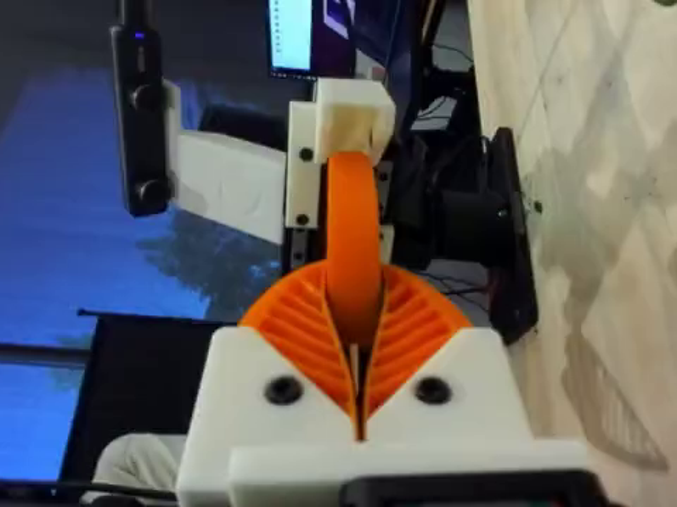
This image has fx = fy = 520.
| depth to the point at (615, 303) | 30.1 centimeters. |
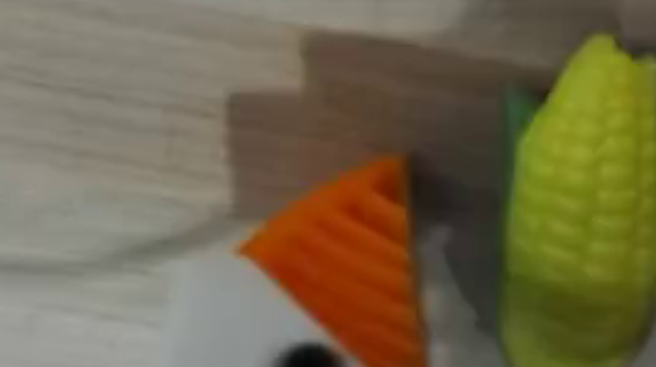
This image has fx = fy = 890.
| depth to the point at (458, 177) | 19.7 centimeters. |
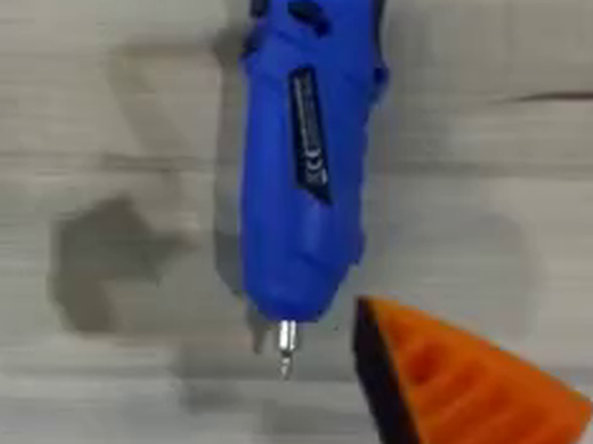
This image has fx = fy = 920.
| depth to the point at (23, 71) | 36.9 centimeters. |
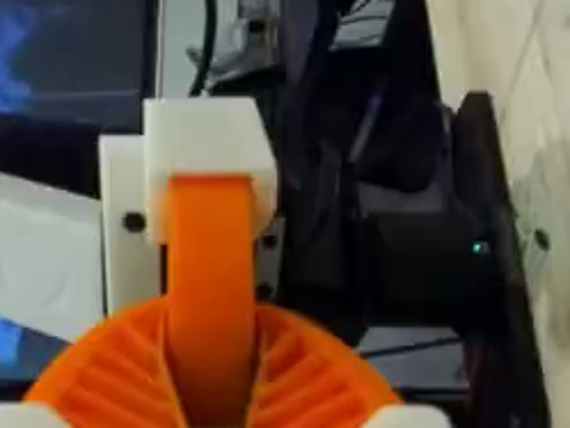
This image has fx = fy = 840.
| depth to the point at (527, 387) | 40.1 centimeters. |
